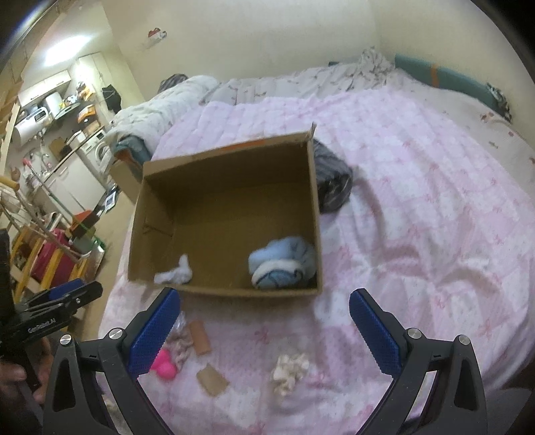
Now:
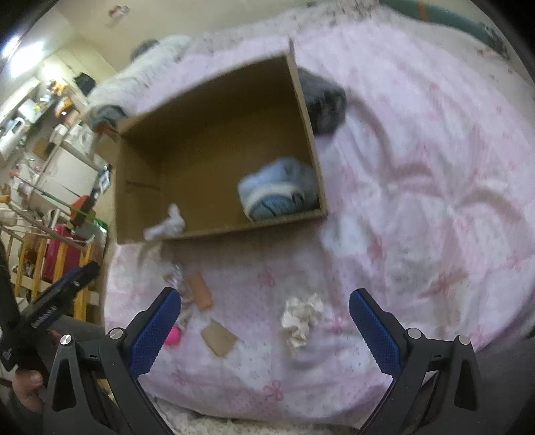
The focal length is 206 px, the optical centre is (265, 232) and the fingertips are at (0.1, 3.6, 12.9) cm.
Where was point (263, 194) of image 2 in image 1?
[270, 268]
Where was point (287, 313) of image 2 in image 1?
[278, 367]
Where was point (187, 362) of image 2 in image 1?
[179, 396]
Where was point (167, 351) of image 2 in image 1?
[161, 383]
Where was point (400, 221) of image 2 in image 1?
[384, 299]
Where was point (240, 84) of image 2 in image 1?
[261, 159]
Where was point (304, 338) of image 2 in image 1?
[290, 389]
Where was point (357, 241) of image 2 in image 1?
[344, 314]
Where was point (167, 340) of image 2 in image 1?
[163, 374]
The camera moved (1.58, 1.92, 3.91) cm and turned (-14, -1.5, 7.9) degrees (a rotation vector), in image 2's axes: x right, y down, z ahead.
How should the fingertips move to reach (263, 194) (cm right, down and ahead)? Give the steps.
Match in image 1: (270, 268)
Lens distortion: small
With the camera's turn undone = (270, 268) rotated by (14, 1.5, -7.9) degrees = (277, 216)
Shift in y = 216 − 194 = 22 px
Pixels from centre = 216 − 232 = -16 px
Depth = (focal length × move down − pixels from centre × move ahead) ÷ shift = (206 × 1.92 − (-16) × 3.91) ÷ 22 = (395.52 − (-62.56)) ÷ 22 = 458.08 ÷ 22 = 20.8 cm
Right of the camera = (x − centre x) × depth ÷ focal length = (263 − 265) × 20.8 ÷ 206 = -0.2 cm
Down from the camera = (y − centre y) × depth ÷ focal length = (194 − 232) × 20.8 ÷ 206 = -3.8 cm
From the fingertips = (right, down, depth) − fingertips = (-0.2, -3.8, 20.8) − (0.1, 3.6, 12.9) = (-0.3, -7.4, 7.9) cm
If I closed now, would that point be between the fingertips? no
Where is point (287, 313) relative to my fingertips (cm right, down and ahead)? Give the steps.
Match in image 1: (278, 367)
Lens distortion: too large to triangulate
Depth ≈ 17.3 cm
Right of the camera ≈ 1.9 cm
Down from the camera ≈ 7.2 cm
From the fingertips = (right, down, depth) − fingertips = (1.9, 7.2, 17.3) − (0.1, 3.6, 12.9) = (1.8, 3.6, 4.4) cm
If I closed now, would that point be between the fingertips? no
